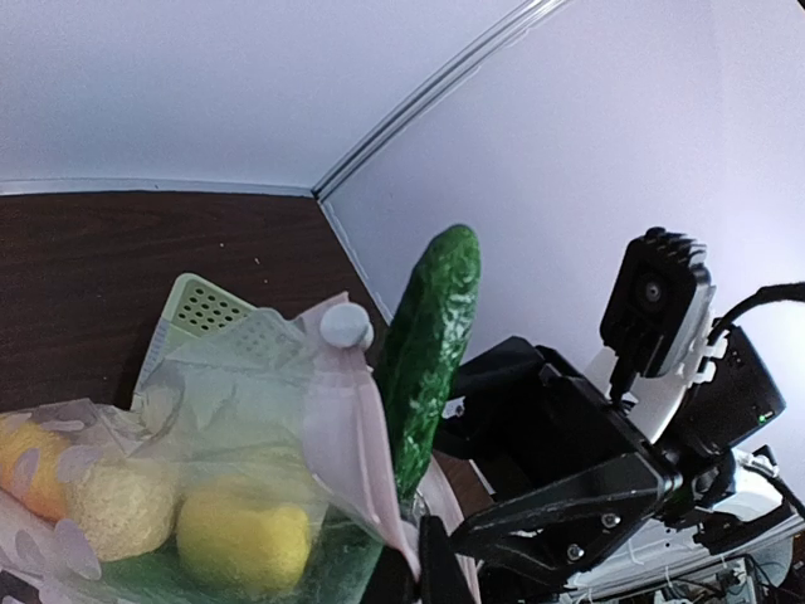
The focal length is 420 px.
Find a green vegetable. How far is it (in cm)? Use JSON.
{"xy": [429, 332], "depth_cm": 10.8}
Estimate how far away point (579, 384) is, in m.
0.18
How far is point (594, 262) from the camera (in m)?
0.63
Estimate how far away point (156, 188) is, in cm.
49.4
